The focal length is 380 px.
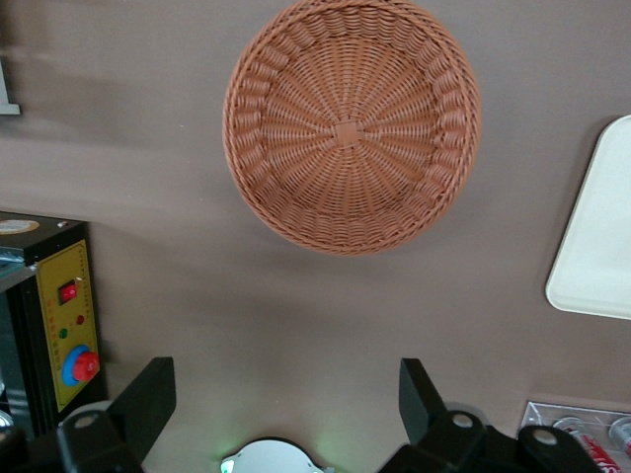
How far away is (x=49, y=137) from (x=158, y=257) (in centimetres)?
21.7

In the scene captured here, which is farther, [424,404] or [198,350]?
[198,350]

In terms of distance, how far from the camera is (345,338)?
0.589 meters

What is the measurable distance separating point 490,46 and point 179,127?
1.312 feet

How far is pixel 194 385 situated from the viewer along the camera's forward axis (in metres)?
0.641

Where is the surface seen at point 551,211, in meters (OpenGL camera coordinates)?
(0.314, 0.033, -0.504)

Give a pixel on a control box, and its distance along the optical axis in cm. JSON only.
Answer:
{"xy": [67, 320], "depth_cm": 53.3}

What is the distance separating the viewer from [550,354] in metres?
0.570

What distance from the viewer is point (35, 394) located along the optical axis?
1.658 ft

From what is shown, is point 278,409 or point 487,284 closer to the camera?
point 487,284

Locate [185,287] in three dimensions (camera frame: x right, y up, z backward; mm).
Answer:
(-199, -79, -585)

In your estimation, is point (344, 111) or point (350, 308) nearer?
point (344, 111)

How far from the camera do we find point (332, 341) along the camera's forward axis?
593 millimetres

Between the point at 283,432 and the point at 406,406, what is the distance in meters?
0.600

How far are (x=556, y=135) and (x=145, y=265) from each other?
59.2 cm

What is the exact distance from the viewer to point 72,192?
551mm

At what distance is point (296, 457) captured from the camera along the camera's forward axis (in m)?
0.631

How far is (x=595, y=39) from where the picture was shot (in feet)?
1.440
